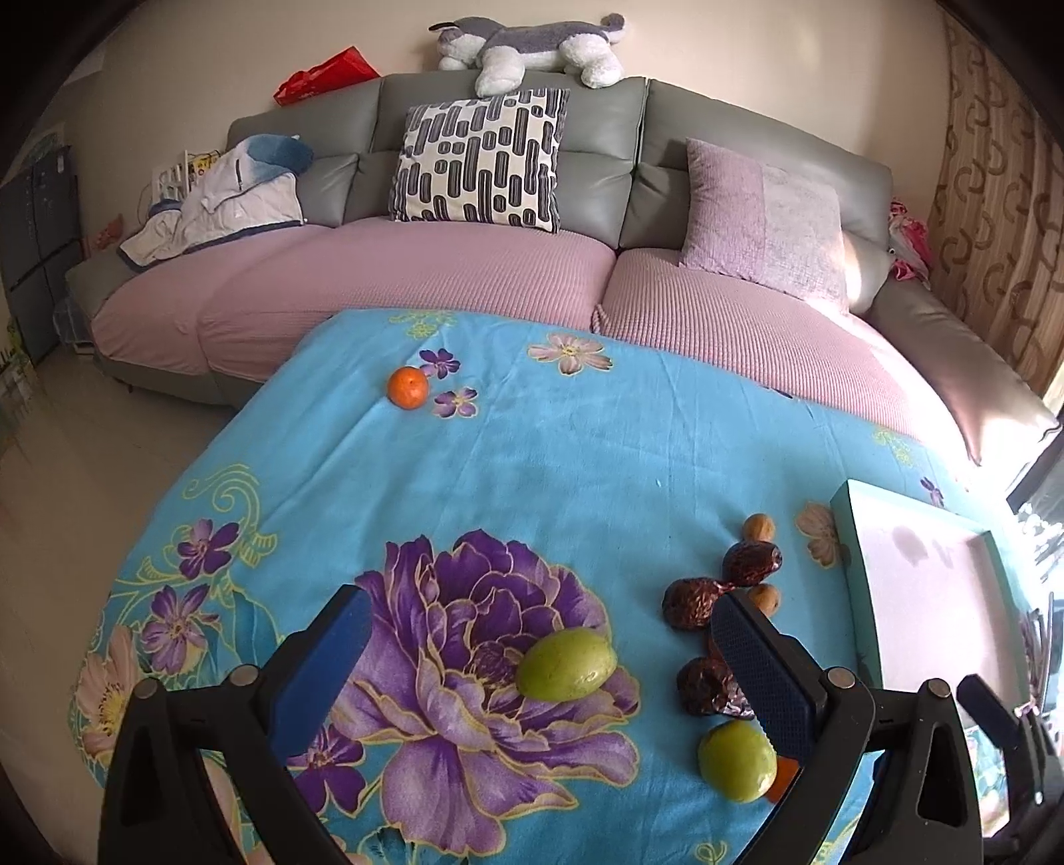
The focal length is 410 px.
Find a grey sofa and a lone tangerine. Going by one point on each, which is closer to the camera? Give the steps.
Grey sofa: at (598, 173), depth ≈ 79.9 cm
Lone tangerine: at (407, 386), depth ≈ 32.6 cm
Comparison: 32.6 < 79.9
Closer: lone tangerine
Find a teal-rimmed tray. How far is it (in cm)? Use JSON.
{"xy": [843, 532], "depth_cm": 27.1}
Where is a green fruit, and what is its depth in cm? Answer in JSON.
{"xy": [566, 664], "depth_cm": 18.1}
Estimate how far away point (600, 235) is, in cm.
87.6
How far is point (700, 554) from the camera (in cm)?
26.6
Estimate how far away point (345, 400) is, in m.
0.331
